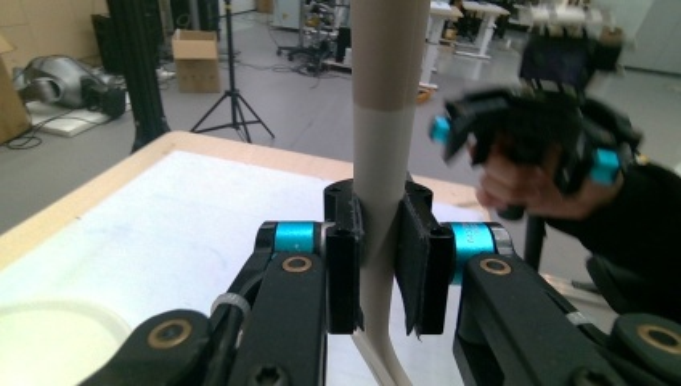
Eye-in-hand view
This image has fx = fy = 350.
Point (505,68) and point (413,261) differ in depth, and the closer of them is point (413,261).
The estimated distance from point (92,369) to point (294,97) is 255 cm.
The camera's distance to point (328,106) comes out to 256 cm.
The range from the camera to point (294,97) is 266 cm.
Of point (92,369) and point (211,79), the one farther from the camera is point (211,79).
The actual distance between point (413,261) and point (211,79) is close to 272 cm.
The distance from the camera to point (77,92) is 196 cm.
The straight-line distance between point (328,106) and point (505,68) is 275 cm.
